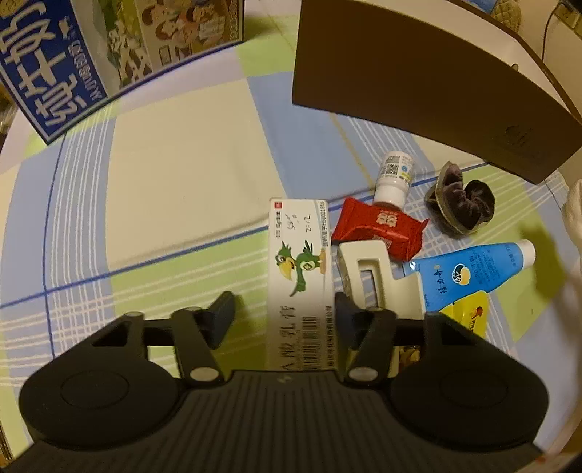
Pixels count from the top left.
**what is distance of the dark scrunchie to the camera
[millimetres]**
172 mm

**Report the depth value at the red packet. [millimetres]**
169 mm

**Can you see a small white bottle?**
yes

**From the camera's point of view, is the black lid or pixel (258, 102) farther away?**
not in the image

